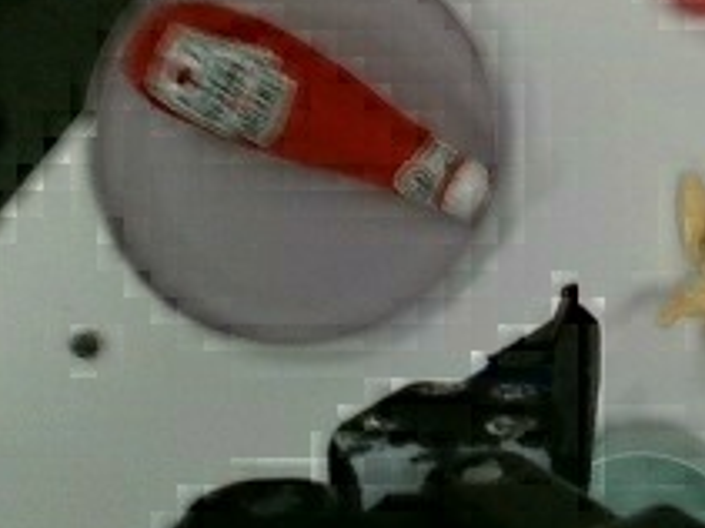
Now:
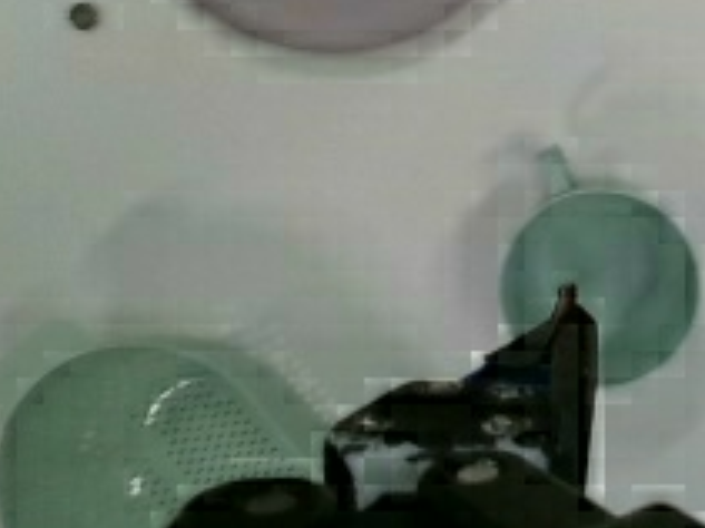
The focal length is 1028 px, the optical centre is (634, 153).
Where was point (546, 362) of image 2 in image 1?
on the gripper
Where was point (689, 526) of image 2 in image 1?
on the gripper
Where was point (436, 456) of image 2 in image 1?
on the gripper
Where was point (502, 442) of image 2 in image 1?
on the gripper
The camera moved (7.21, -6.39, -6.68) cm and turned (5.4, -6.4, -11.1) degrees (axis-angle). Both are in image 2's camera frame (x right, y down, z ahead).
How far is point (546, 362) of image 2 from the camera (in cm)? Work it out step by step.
Match in image 1: it moves with the camera, so can't triangulate
Estimated depth ≈ 13.3 cm
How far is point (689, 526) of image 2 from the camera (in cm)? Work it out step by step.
Match in image 1: it moves with the camera, so can't triangulate
Estimated depth ≈ 8.7 cm
